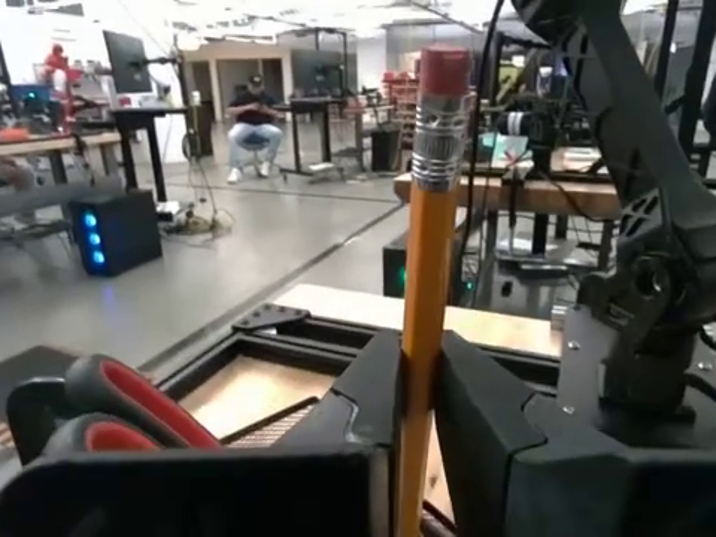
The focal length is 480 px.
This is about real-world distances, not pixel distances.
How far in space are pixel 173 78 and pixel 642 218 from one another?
435.5 cm

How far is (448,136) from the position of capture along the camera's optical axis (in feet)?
0.243

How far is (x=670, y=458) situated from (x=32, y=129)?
13.011ft

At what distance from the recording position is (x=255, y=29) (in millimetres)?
4868

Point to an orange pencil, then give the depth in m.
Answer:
(425, 254), 0.082 m

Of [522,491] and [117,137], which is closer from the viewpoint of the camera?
[522,491]

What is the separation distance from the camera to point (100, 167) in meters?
3.627

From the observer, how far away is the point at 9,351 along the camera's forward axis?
2213 millimetres

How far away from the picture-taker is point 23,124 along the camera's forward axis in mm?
3273

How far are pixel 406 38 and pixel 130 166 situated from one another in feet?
9.261

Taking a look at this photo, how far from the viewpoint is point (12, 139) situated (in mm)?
2918

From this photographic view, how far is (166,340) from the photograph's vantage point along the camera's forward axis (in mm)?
2258

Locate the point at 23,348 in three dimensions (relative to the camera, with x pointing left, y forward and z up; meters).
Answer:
(1.506, 2.237, -0.361)

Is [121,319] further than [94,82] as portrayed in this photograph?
No

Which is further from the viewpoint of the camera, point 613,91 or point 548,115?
point 548,115

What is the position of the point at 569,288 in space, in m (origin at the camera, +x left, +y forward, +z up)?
(-0.987, 2.200, -0.094)

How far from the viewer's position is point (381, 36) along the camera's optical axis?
4.755 m

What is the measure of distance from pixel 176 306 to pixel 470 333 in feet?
7.815
